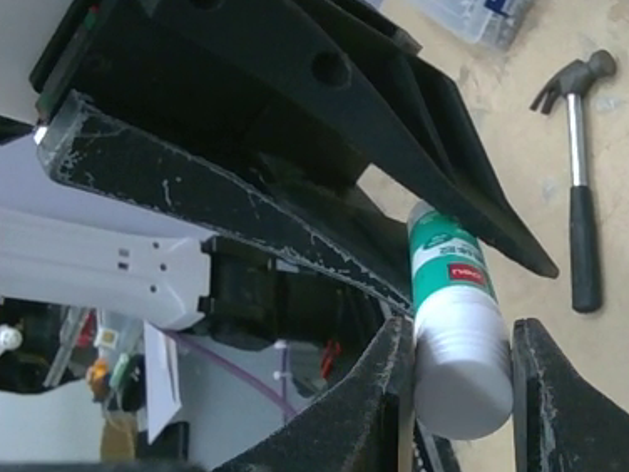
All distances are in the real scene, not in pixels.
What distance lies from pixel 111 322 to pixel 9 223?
103.1cm

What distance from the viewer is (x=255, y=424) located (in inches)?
31.89

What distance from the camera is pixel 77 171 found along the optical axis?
18.7 cm

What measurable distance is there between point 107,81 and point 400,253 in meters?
0.086

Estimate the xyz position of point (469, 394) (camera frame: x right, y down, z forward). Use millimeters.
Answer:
(29, 30, 133)

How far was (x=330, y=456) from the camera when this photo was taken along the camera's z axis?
87 millimetres

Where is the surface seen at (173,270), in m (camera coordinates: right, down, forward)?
(-0.104, 0.027, 0.590)

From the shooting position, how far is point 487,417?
0.439ft

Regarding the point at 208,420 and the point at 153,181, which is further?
the point at 208,420

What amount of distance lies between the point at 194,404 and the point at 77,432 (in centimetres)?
162.7

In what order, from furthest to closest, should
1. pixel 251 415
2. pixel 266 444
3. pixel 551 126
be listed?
pixel 251 415 → pixel 551 126 → pixel 266 444

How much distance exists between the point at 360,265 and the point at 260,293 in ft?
1.431

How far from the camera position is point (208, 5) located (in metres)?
0.171

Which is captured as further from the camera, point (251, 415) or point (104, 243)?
point (251, 415)

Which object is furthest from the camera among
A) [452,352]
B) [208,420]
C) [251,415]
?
[208,420]

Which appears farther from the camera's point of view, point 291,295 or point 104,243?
point 291,295

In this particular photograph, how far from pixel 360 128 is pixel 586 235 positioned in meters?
0.294

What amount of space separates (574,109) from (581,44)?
0.053 m

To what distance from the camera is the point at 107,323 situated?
154.5 centimetres

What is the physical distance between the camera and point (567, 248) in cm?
45.5

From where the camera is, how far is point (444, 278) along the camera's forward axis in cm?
16.0

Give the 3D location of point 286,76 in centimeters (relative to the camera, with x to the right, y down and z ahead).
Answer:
(-0.6, -3.8, 18.0)

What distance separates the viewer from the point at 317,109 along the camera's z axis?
0.184 metres
